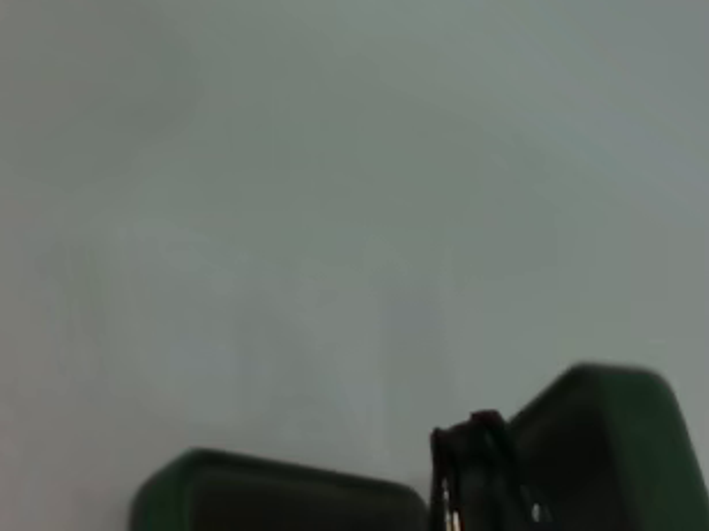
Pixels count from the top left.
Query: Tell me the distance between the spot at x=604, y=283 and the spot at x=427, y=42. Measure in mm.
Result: 83 mm
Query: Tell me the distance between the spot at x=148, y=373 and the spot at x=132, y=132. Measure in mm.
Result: 54 mm
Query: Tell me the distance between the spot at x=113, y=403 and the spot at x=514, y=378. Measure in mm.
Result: 116 mm
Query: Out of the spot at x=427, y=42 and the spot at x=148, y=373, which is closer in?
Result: the spot at x=148, y=373
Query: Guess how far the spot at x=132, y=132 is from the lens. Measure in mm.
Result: 291 mm
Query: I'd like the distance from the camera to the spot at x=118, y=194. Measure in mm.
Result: 281 mm
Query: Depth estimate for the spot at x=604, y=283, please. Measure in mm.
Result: 388 mm
